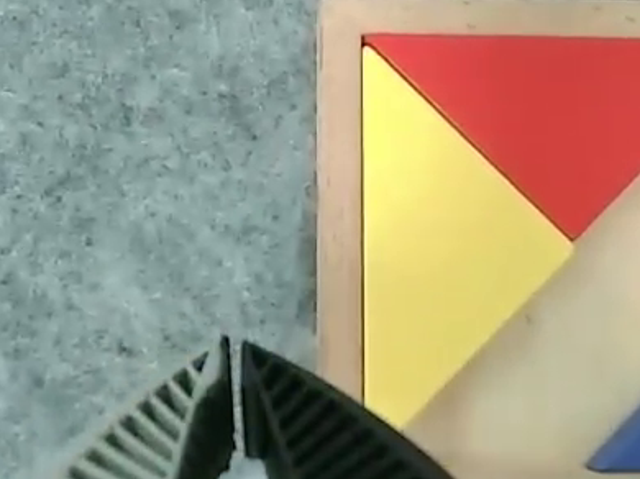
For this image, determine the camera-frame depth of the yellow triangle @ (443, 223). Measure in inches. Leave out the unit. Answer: 6.7
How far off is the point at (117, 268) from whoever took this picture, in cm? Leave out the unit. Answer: 17.7
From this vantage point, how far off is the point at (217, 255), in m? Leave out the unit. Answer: 0.178
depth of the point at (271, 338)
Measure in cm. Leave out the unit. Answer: 17.6
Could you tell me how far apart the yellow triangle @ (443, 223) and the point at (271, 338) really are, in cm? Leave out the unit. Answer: 4.9
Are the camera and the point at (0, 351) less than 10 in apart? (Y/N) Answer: Y
